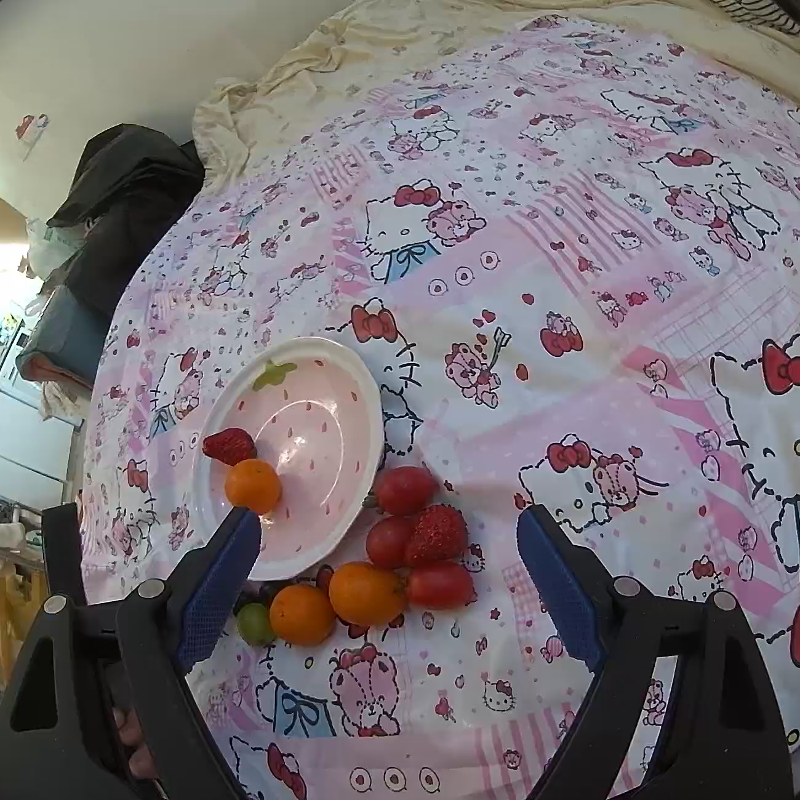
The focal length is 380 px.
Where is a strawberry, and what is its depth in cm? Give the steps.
Pixel: (439, 537)
Opposite edges: (411, 538), (466, 527)
Span in the image = √((466 - 411)² + (538 - 527)²) = 56 px
Real span ≈ 3.0 cm
Depth = focal length × real span / span in the image = 380 × 3.0 / 56 = 20.4 cm
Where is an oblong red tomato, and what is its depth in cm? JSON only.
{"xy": [442, 584], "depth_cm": 18.3}
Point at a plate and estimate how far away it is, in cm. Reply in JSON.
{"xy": [306, 401], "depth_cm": 32.0}
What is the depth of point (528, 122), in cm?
30.2
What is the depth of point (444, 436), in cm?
23.5
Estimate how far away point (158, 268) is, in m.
0.546
